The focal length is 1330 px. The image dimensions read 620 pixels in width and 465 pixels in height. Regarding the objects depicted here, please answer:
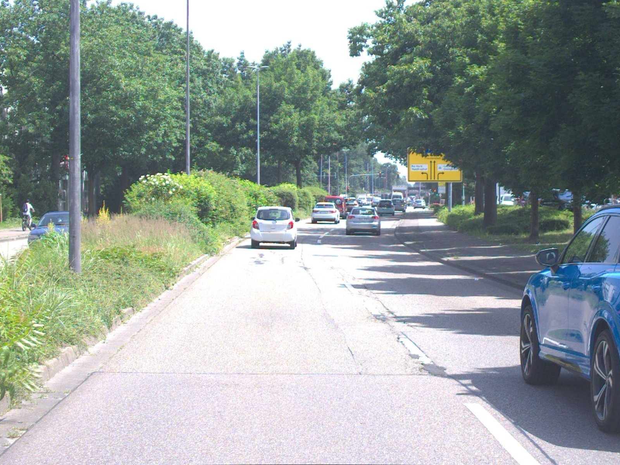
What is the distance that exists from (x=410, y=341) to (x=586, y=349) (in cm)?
610

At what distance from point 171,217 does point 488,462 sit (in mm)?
31716

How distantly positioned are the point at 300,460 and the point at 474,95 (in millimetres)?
44676

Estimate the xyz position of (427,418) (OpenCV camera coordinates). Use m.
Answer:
(0.89, 1.39, 10.03)

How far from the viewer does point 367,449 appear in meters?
8.63

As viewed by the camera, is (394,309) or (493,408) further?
(394,309)

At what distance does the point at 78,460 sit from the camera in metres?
8.11

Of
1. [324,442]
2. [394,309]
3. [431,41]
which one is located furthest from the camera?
[431,41]

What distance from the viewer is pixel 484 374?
511 inches

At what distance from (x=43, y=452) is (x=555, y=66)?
21473mm

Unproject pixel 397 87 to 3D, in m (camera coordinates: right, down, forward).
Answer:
(3.64, -5.99, 55.16)

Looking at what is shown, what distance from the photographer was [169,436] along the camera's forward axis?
901cm

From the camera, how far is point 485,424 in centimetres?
963

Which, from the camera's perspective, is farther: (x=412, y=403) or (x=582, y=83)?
(x=582, y=83)

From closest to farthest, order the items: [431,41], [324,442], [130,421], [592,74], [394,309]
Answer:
1. [324,442]
2. [130,421]
3. [394,309]
4. [592,74]
5. [431,41]

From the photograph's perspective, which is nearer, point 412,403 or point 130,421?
point 130,421

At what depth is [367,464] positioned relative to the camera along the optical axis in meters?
8.12

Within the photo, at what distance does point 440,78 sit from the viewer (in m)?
53.6

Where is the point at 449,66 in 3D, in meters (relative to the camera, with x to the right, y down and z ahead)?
(5.70, -6.73, 54.13)

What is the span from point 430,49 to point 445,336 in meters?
38.7

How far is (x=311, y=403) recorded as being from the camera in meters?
10.6

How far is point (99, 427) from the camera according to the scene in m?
9.31

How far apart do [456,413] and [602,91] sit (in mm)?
18070
